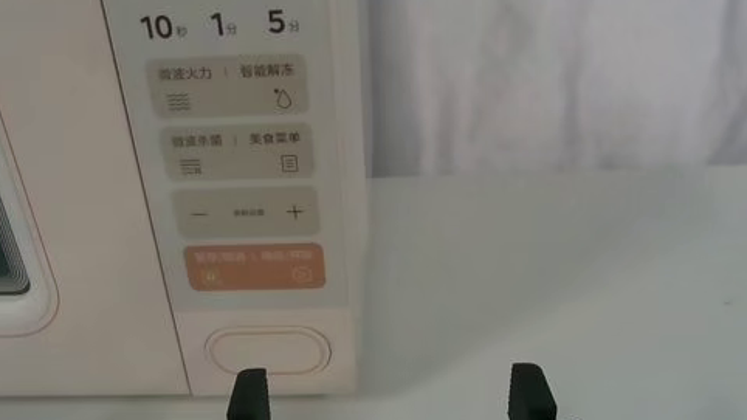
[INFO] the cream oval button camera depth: 10.9 inches
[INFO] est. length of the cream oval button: 2.2 inches
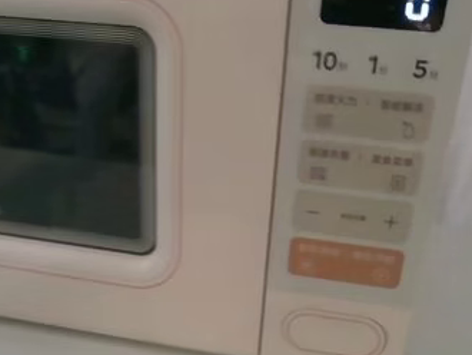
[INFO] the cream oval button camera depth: 12.4 inches
